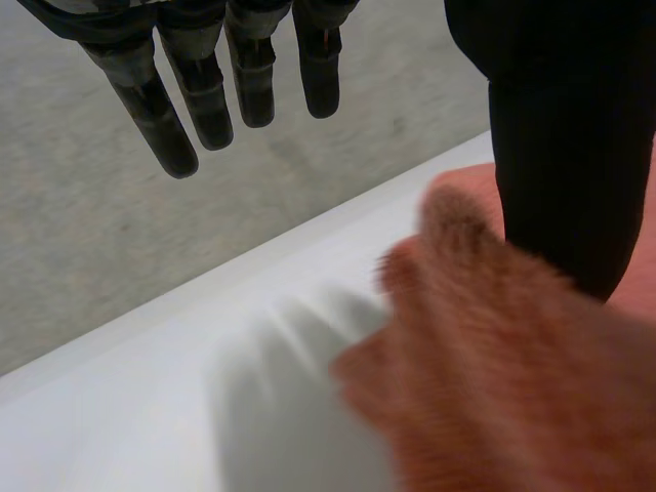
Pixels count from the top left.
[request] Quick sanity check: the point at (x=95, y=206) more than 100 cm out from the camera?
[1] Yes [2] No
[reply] [2]
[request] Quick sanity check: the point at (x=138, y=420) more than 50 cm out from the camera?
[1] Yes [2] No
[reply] [2]
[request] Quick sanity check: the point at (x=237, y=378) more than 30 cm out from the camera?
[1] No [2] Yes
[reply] [1]
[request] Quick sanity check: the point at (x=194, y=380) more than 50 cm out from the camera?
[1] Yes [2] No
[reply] [2]
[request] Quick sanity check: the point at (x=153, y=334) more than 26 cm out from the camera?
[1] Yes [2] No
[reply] [1]
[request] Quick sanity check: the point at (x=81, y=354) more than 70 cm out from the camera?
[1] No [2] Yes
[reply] [1]
